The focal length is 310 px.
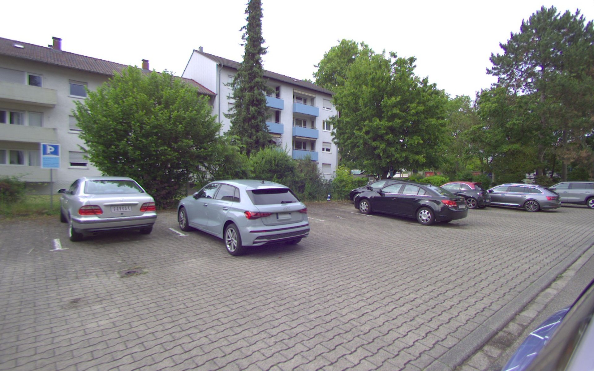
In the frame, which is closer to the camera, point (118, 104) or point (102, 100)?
point (102, 100)

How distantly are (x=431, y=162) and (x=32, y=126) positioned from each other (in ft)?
94.3

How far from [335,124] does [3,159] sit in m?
24.3

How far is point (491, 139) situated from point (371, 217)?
22.0 m

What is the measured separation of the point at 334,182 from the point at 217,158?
29.7 feet

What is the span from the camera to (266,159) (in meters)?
16.0

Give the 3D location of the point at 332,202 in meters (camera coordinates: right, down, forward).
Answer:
(2.16, 1.09, 16.77)

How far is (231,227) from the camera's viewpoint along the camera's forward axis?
627cm

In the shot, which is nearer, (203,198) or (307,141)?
(203,198)

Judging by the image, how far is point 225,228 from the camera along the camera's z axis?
6.48 meters

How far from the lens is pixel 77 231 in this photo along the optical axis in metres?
6.63

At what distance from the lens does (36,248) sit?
20.0 feet

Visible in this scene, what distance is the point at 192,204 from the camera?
7.83m

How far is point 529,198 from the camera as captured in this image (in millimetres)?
17239

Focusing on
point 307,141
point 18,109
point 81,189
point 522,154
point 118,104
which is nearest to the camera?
point 81,189

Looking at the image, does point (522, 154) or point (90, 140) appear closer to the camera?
point (90, 140)

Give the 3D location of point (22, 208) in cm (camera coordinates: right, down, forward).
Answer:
(-847, 81, 962)

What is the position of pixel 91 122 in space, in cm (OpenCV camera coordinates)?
(-674, -191, 1028)

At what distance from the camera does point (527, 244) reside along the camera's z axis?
24.2 ft

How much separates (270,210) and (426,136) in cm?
1696

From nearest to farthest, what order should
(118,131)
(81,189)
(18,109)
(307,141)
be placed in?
(81,189), (118,131), (18,109), (307,141)

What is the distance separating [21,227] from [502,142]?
31731 millimetres

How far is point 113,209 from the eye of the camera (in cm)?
656
